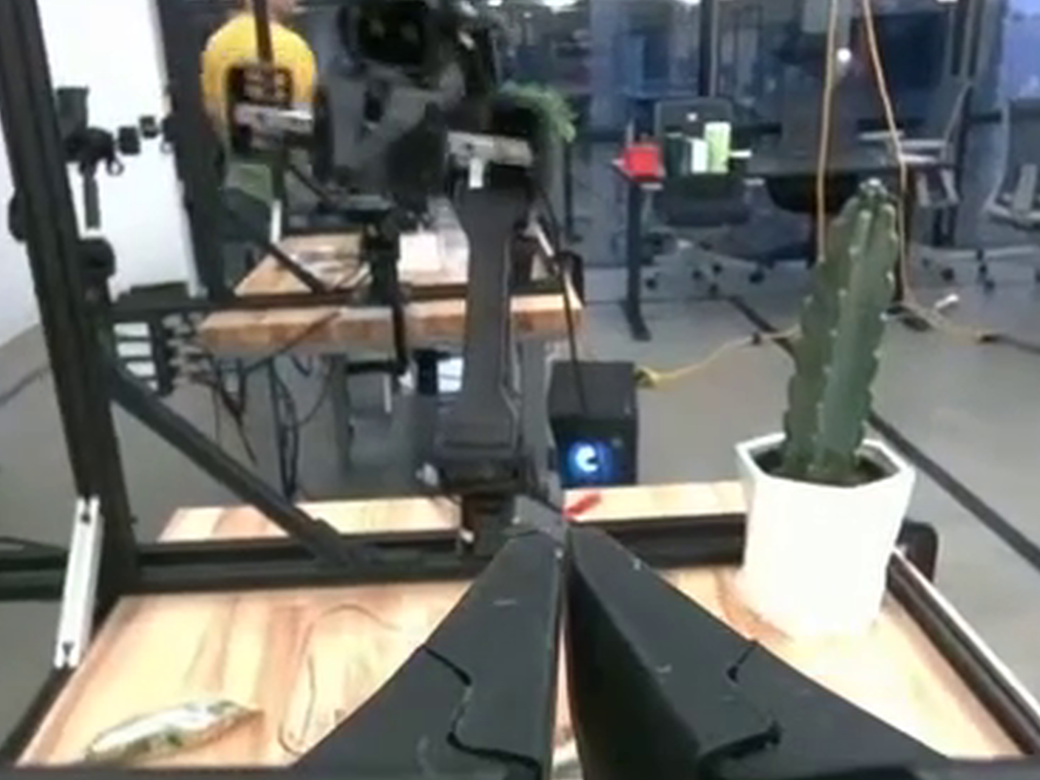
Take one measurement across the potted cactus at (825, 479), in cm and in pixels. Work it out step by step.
True size: about 30.9 cm
Edges: (821, 260), (829, 632)
Apparent size = sqrt((829 - 821)^2 + (632 - 260)^2) = 372 px
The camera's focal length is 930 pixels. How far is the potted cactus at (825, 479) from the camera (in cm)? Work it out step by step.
Distance = focal length * true size / apparent size = 930 * 30.9 / 372 = 77.2 cm
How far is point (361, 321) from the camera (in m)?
1.837
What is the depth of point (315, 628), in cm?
82.7
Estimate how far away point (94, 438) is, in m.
0.832
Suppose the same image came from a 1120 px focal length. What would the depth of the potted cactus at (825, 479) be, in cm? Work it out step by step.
Distance = focal length * true size / apparent size = 1120 * 30.9 / 372 = 93.0 cm
